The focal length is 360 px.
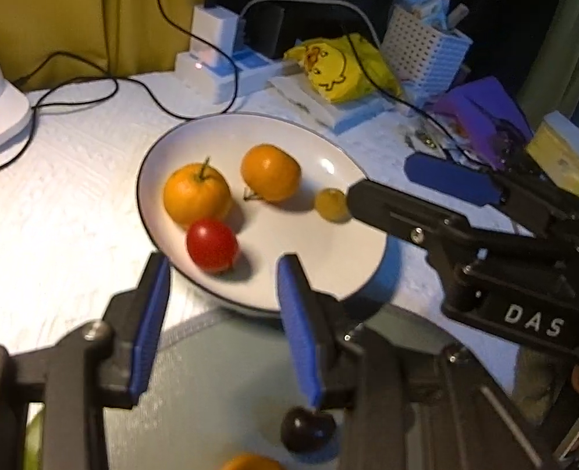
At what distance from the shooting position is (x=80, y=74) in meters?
0.296

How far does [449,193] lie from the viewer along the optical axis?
0.637 ft

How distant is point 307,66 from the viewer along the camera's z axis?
0.355m

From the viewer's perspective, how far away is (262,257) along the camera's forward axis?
23.6 cm

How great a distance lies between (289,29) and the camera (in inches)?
13.81

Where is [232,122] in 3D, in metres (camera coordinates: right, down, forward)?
(-0.046, -0.092, 0.280)

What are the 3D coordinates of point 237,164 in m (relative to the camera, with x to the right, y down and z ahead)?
(-0.041, -0.055, 0.275)

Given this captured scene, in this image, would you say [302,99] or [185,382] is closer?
[185,382]

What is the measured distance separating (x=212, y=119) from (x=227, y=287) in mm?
140

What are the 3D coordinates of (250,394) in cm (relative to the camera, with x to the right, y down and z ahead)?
(-1.8, 8.8, 18.2)

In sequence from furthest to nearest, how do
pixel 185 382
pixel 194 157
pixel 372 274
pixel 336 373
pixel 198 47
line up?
pixel 198 47 → pixel 194 157 → pixel 372 274 → pixel 185 382 → pixel 336 373

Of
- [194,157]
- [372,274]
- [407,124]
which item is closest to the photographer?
[372,274]

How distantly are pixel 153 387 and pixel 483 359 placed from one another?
24.1 cm

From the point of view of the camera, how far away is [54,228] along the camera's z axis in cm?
19.8

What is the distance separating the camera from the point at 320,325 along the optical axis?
0.291 feet

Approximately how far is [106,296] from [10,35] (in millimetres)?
254

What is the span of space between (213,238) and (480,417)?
0.165 meters

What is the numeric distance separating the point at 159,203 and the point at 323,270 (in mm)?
119

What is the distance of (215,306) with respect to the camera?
0.688 ft

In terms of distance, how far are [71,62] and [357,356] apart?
1.206ft

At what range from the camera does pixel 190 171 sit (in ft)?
0.689

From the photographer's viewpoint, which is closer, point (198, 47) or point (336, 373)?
point (336, 373)

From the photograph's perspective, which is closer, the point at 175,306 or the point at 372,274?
the point at 175,306
